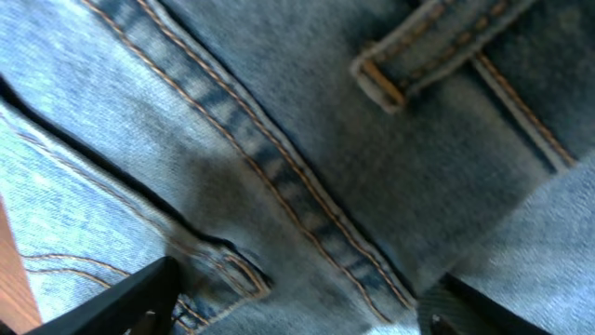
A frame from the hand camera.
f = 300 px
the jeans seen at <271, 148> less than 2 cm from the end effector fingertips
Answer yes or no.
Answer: No.
